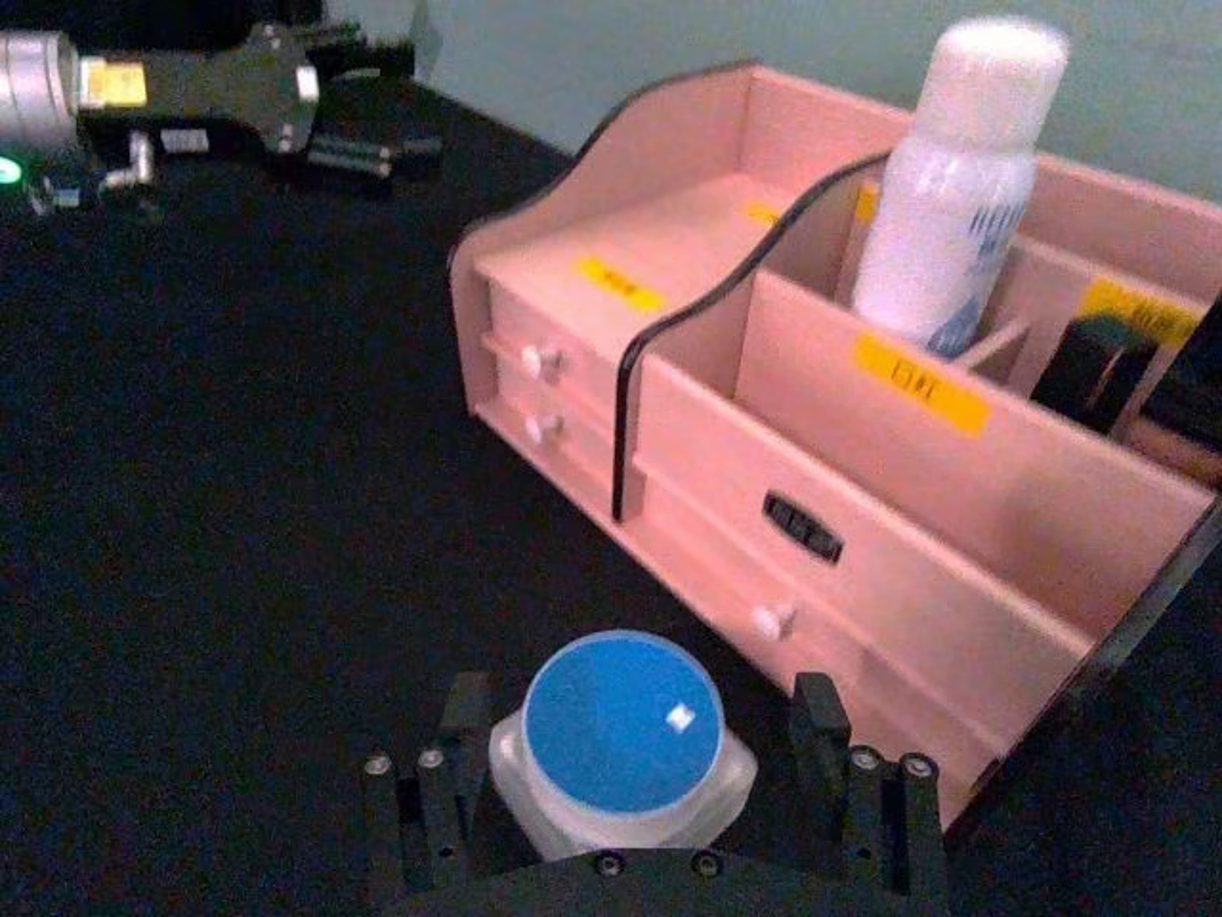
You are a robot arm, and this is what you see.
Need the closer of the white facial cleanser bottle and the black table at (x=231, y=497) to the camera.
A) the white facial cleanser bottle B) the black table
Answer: A) the white facial cleanser bottle
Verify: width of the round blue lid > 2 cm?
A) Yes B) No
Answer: A) Yes
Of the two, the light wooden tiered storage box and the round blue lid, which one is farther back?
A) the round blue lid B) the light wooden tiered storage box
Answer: B) the light wooden tiered storage box
